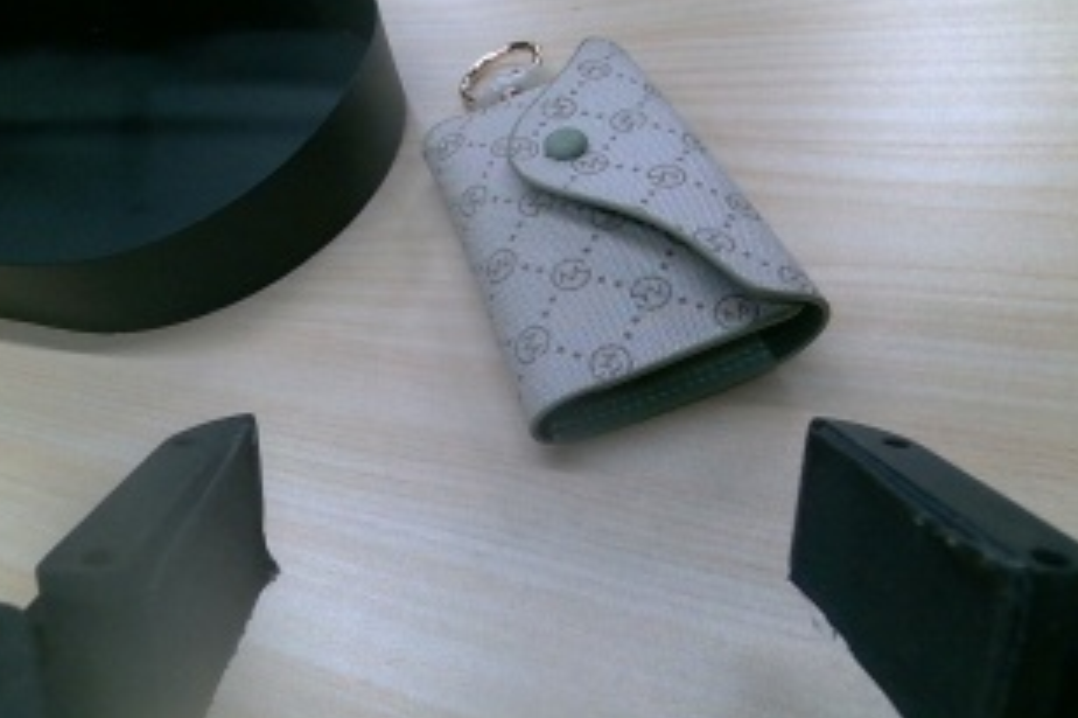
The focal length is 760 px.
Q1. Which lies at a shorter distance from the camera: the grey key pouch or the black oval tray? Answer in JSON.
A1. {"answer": "grey key pouch"}

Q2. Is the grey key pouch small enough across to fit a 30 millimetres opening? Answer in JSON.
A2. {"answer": false}

